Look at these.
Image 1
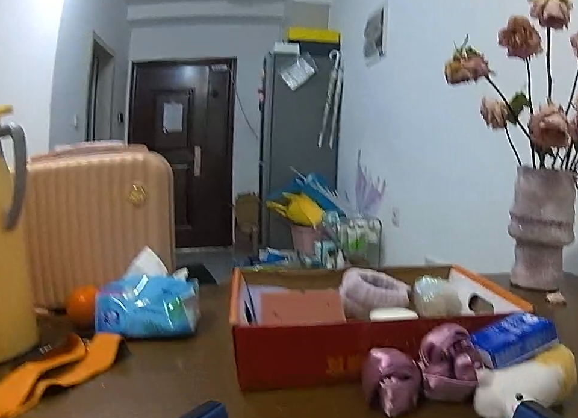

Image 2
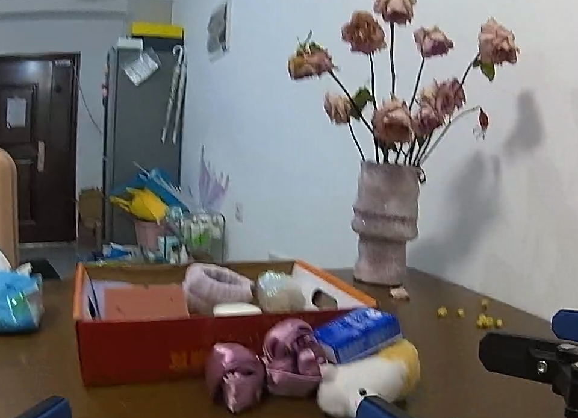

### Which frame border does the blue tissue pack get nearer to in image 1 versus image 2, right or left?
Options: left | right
right

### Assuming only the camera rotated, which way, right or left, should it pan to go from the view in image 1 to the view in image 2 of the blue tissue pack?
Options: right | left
right

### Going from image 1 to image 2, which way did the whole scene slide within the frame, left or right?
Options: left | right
left

